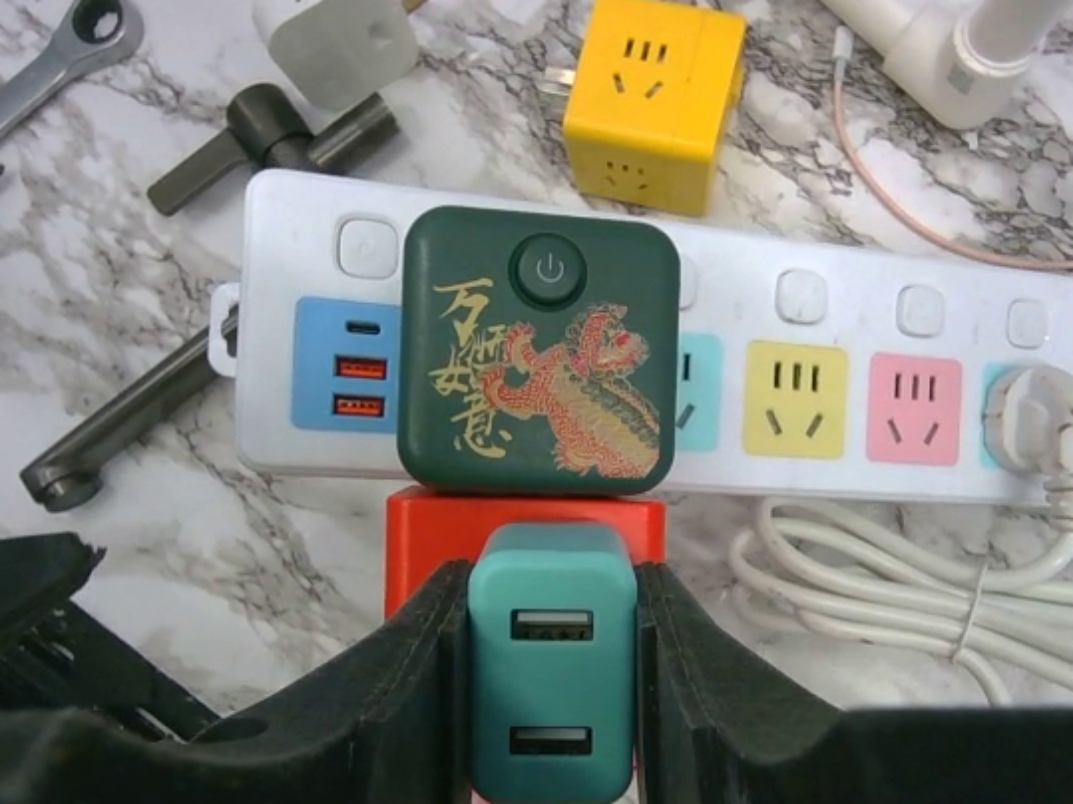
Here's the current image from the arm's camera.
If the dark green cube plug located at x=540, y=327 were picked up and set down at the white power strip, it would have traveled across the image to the right.
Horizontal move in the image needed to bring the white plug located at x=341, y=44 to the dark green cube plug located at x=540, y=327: right.
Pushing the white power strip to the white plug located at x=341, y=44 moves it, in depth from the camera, farther
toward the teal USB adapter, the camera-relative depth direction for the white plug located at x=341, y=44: closer
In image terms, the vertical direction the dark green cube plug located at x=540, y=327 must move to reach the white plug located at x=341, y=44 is up.
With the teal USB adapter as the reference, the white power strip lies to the right in the picture.
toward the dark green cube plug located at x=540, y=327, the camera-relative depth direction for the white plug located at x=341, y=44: closer
